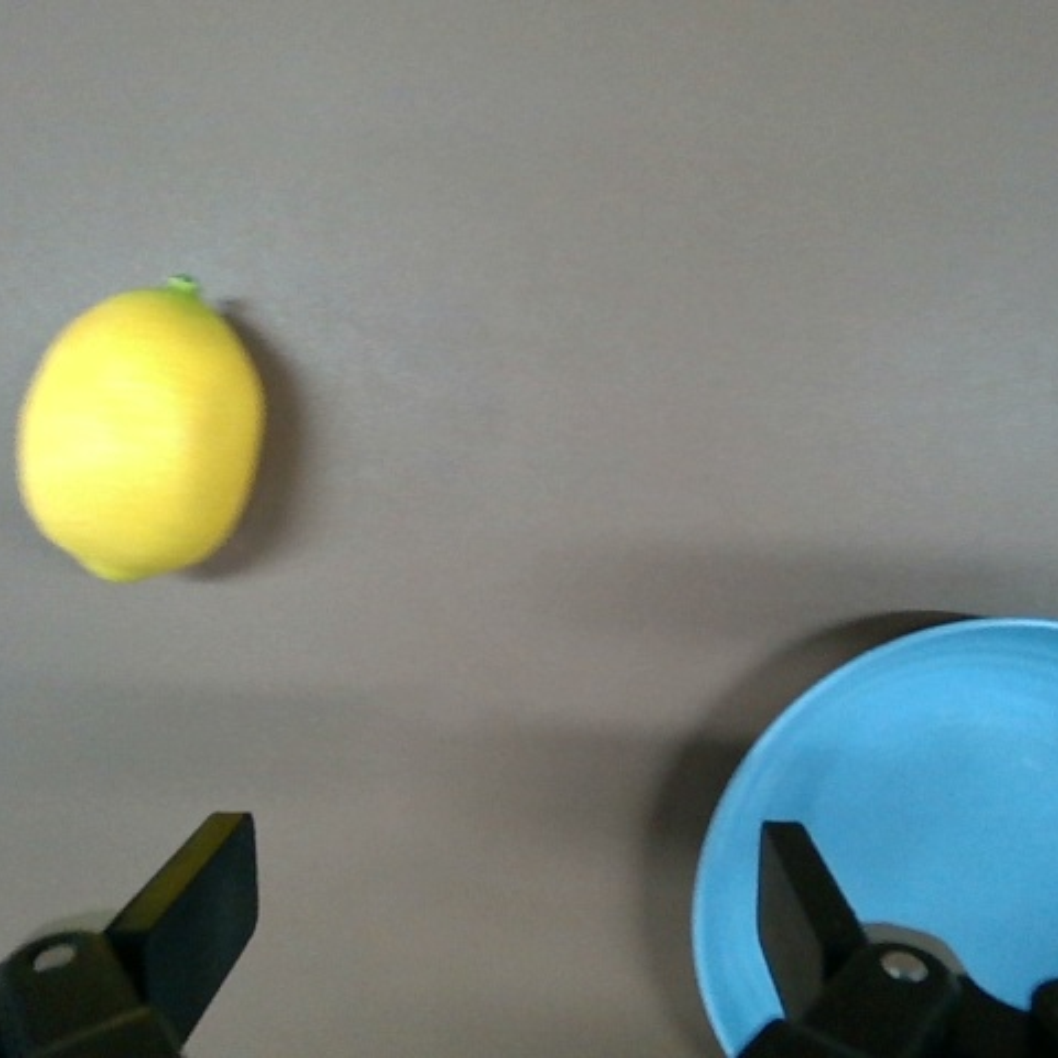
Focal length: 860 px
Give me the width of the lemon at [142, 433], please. Roughly 0.067 m.
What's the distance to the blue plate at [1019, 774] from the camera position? Roughly 0.293 m.
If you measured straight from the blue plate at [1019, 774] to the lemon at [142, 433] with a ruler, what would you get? Roughly 0.298 m.
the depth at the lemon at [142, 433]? Roughly 0.224 m.
